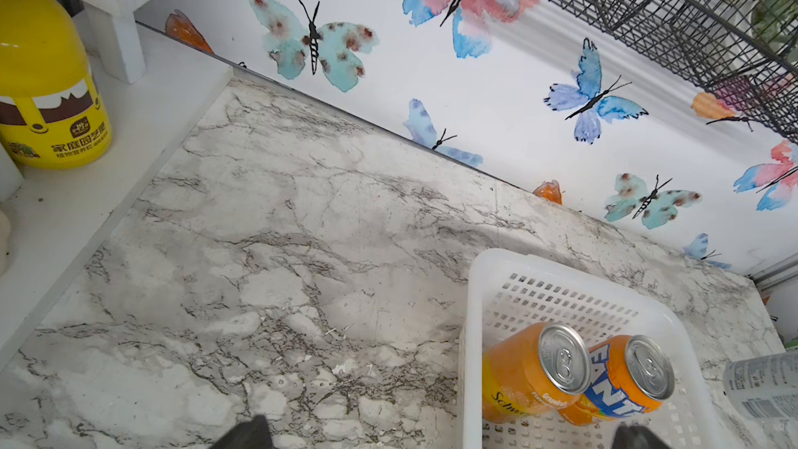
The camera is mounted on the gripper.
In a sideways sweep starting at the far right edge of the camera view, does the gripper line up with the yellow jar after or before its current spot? after
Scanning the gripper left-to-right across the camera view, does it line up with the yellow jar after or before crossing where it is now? before
